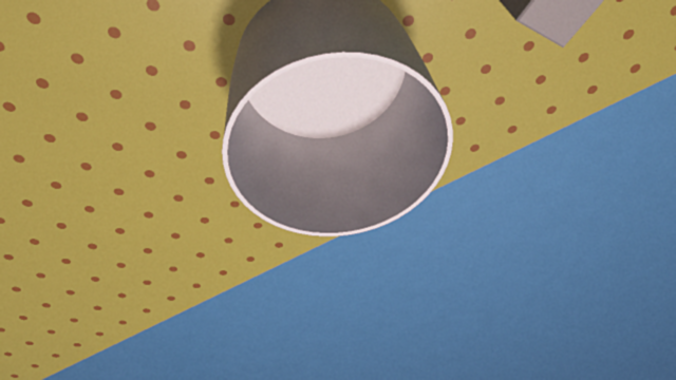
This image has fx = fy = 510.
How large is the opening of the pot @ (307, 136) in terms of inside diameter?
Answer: 12 centimetres
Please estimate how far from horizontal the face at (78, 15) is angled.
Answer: 0 degrees
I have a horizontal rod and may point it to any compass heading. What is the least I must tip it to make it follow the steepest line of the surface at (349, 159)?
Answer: 87 degrees
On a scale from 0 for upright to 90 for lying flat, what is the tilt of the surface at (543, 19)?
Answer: 90 degrees
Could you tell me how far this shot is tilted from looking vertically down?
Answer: 43 degrees
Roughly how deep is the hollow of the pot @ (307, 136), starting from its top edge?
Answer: 9 centimetres
